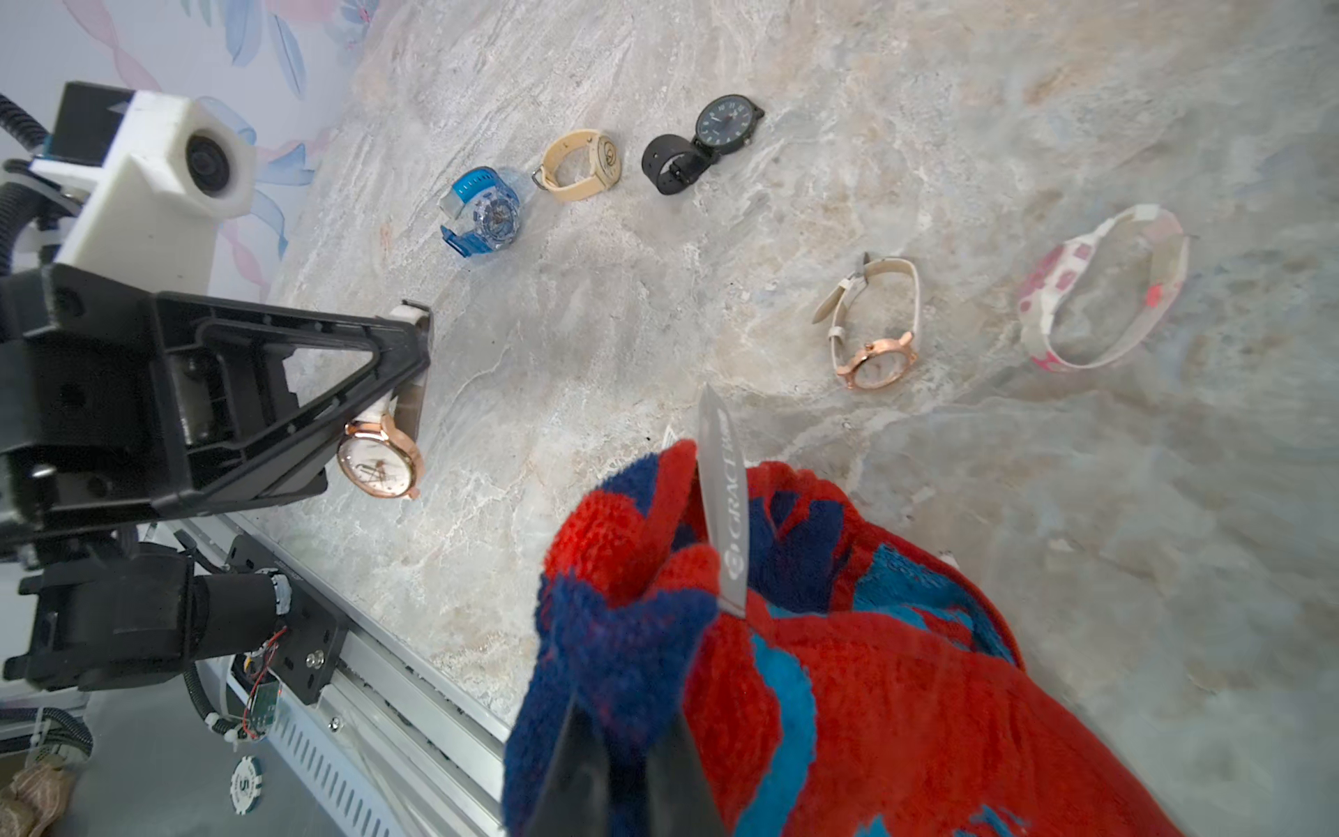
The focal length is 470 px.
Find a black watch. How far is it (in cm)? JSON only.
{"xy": [676, 158], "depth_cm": 30.5}
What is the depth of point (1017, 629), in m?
0.20
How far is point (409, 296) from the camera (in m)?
0.45
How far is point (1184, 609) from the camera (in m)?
0.18
